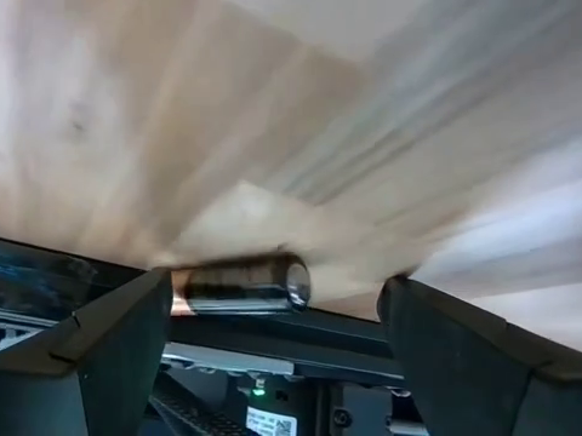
### My fingers vs the single battery seen at x=239, y=281: how far apart, left to right?
11 millimeters left

### What vertical correction in the tool frame aligns the tool tip with the single battery seen at x=239, y=281?
5 millimeters up

